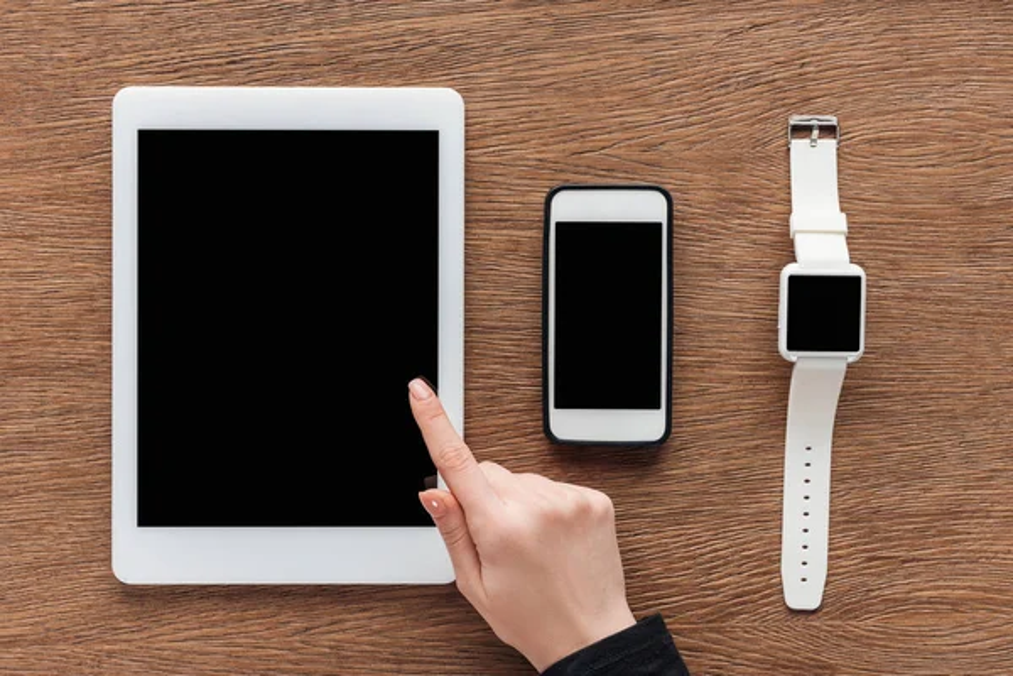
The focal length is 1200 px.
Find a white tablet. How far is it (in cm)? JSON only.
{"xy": [284, 330], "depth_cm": 58.4}
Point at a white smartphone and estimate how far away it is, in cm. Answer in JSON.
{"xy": [606, 313], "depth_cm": 58.0}
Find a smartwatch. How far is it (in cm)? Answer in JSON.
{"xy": [816, 352], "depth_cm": 57.2}
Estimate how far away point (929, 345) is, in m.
0.593
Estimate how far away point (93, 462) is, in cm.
59.3
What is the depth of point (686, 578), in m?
0.593
